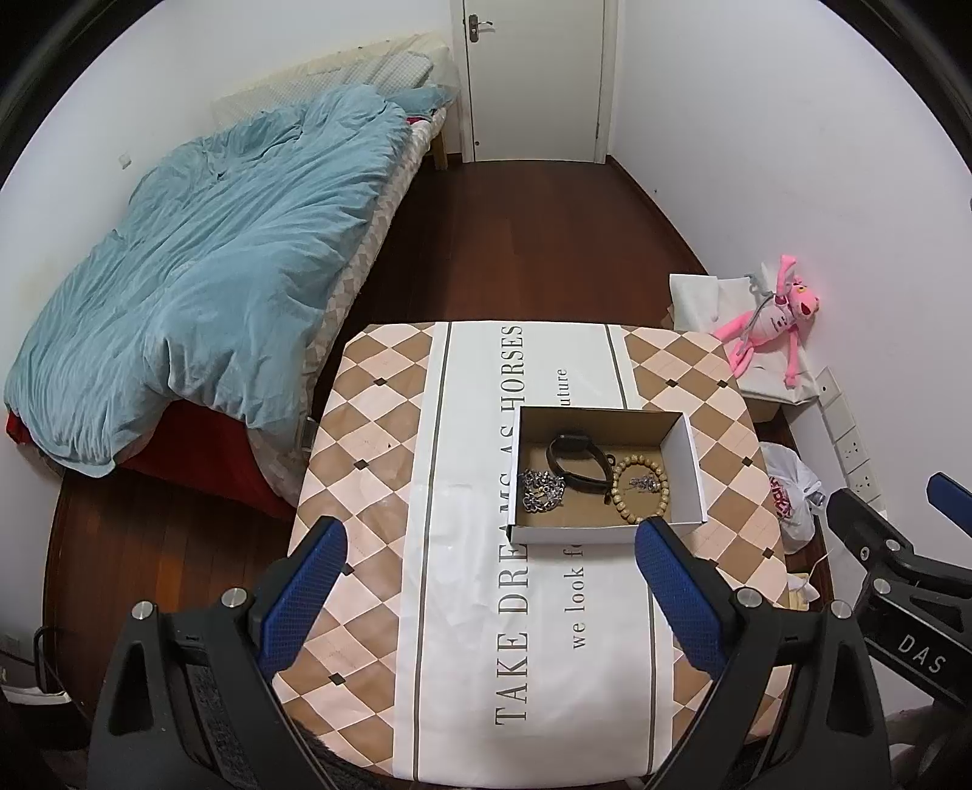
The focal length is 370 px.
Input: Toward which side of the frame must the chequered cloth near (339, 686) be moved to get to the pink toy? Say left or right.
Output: right
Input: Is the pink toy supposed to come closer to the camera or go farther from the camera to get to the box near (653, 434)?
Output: closer
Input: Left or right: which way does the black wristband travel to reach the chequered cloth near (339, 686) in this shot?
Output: left
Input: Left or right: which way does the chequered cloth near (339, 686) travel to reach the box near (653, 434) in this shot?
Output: right
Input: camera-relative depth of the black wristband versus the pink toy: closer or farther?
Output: closer
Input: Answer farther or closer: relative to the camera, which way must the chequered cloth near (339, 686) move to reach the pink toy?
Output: farther
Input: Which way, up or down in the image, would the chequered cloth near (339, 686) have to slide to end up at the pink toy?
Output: up
